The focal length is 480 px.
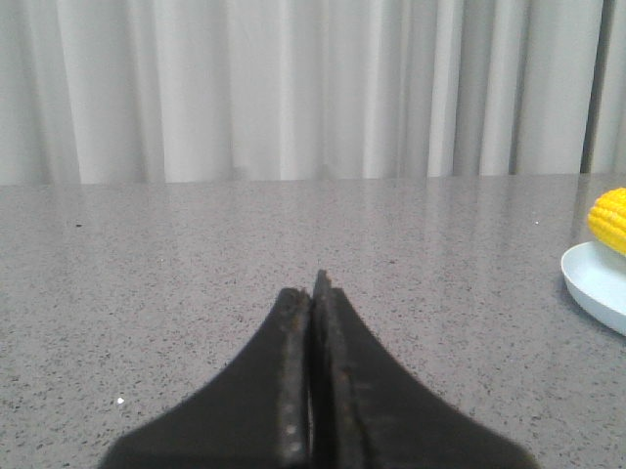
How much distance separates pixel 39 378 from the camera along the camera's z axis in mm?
278

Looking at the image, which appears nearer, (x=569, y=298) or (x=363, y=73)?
(x=569, y=298)

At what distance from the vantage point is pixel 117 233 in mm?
522

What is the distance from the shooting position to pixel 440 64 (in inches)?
28.22

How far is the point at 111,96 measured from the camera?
0.716m

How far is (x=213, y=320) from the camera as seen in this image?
337 millimetres

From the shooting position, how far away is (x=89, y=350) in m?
0.305

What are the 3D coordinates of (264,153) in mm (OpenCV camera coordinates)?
(-78, -93, 756)

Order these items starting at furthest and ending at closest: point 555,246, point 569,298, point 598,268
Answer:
point 555,246
point 598,268
point 569,298

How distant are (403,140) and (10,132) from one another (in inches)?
23.55

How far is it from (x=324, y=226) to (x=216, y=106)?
30.6 centimetres

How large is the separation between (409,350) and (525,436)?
8.3 cm

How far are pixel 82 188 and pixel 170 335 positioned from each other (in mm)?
494

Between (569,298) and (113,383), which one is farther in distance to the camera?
(569,298)

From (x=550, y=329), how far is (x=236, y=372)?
0.300m

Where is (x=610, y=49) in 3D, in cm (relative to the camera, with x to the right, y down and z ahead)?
(44.4, -24.4, 72.2)

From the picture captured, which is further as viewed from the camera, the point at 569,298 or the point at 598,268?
the point at 598,268

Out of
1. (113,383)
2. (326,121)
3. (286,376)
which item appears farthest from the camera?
(326,121)

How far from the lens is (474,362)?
0.943 feet

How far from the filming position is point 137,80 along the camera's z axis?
2.373ft

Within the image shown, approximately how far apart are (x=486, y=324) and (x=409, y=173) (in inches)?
18.49

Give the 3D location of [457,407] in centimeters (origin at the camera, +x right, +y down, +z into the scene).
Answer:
(7.4, 10.1, 25.0)

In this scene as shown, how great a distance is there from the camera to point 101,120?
72.0 cm
